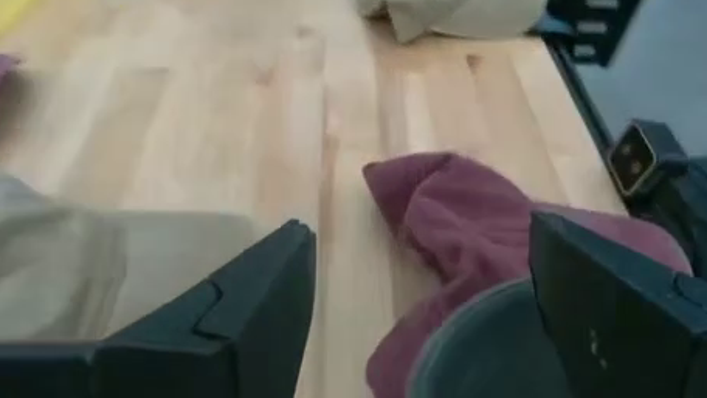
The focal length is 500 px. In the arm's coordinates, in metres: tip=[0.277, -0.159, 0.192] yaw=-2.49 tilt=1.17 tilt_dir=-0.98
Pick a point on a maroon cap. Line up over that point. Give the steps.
Maroon cap: at (469, 212)
Where the gripper would land: below the picture
Error right in the picture: about 0.061 m
Error up in the picture: about 0.112 m
Picture right, in the arm's axes = (cos(yaw), sin(yaw)) = (cos(-2.49), sin(-2.49)) = (-0.795, -0.606)
Picture up, in the arm's axes = (-sin(yaw), cos(yaw)) = (0.606, -0.795)
Move = error right * picture right + error up * picture up = 0.061 * (-0.795, -0.606) + 0.112 * (0.606, -0.795) = (0.019, -0.126) m
Goal = tip + move = (0.277, -0.159) + (0.019, -0.126) = (0.296, -0.285) m
Length of the move = sqrt(0.019^2 + (-0.126)^2) = 0.127 m
Already lined up (within 0.02 m)? 0.127 >= 0.02, so no
